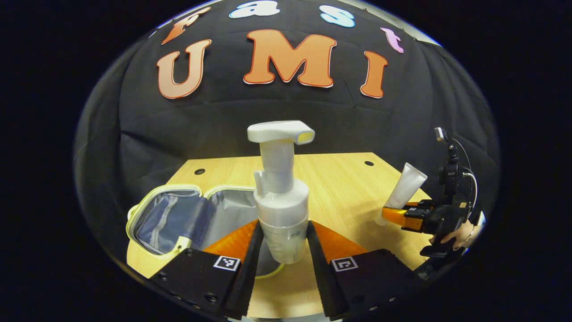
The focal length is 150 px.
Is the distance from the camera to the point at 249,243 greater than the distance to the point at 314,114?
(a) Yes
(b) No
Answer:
b
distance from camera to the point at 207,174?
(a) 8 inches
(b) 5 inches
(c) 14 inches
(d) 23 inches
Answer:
d
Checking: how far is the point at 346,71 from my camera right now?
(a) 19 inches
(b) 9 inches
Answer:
a
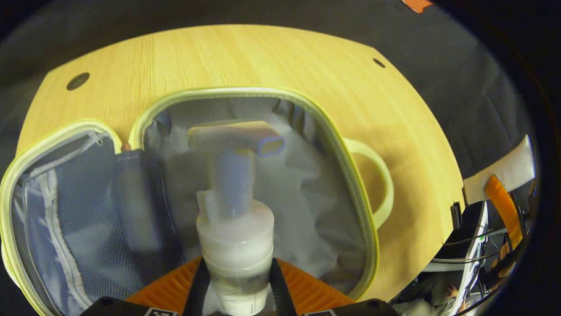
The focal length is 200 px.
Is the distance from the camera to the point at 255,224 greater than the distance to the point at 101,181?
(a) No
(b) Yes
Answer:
a
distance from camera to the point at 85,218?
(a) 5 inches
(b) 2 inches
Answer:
a
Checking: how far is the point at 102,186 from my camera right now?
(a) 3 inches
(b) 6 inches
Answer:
b
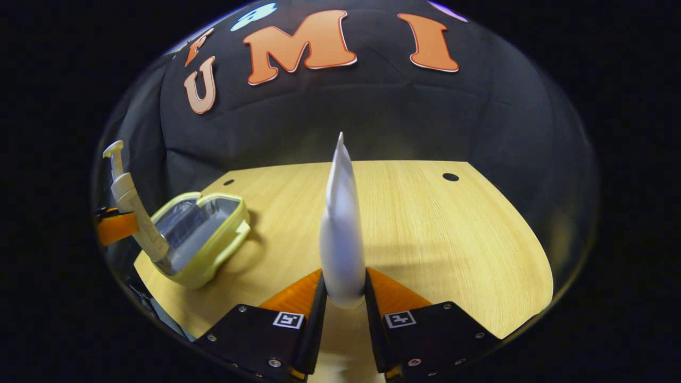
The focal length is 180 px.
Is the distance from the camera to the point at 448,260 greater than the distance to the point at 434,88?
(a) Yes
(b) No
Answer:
b
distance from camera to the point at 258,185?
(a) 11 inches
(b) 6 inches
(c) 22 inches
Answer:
c
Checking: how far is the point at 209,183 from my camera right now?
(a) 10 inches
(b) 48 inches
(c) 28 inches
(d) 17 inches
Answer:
c
